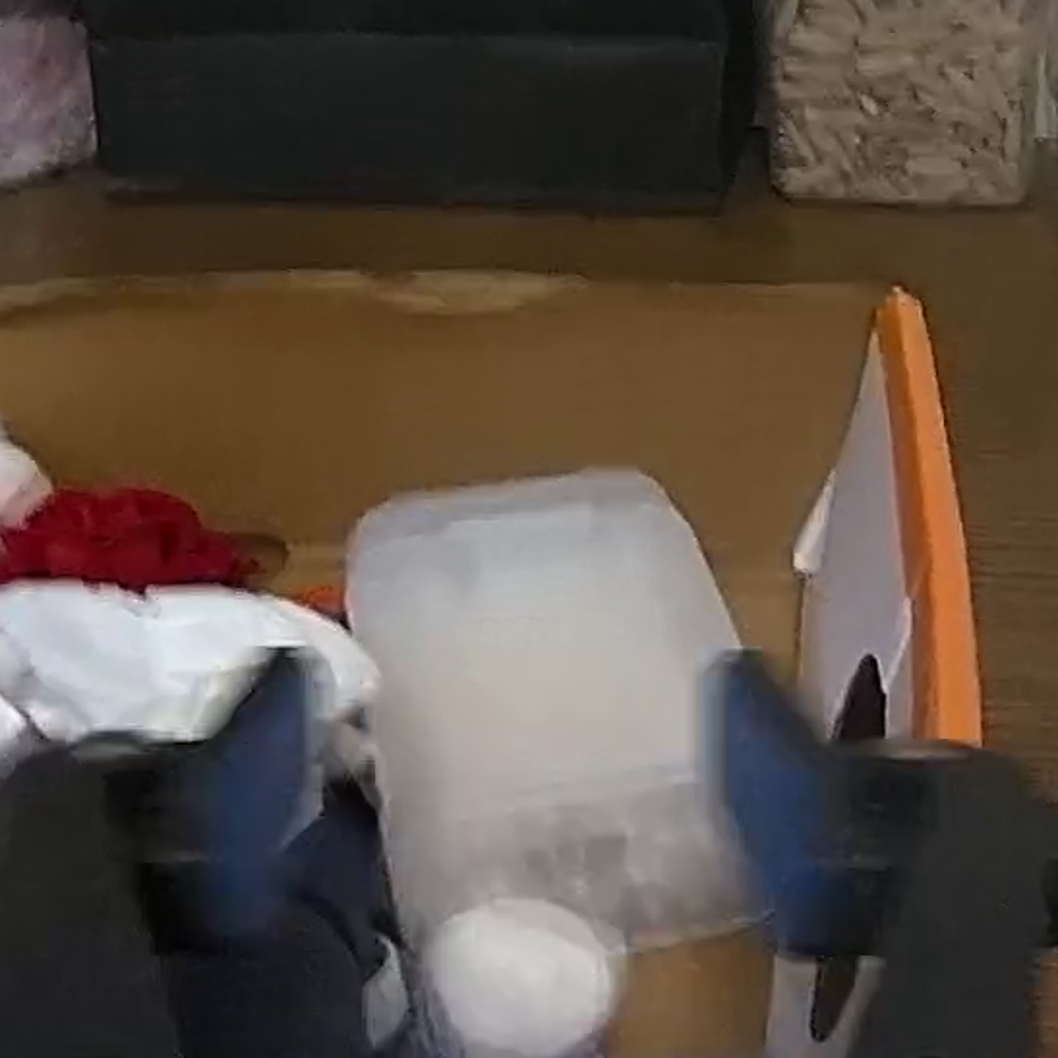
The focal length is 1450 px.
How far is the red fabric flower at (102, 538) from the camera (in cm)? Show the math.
True size ≈ 4.9 cm
Edge pixels: (0, 538), (231, 538)
Size in pixels = 231 - 0 = 231 px
Distance from the camera = focal length * true size / size in pixels = 1450 * 4.9 / 231 = 30.8 cm
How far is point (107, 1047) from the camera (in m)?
0.060
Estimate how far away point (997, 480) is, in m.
0.346
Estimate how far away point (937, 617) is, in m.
0.182
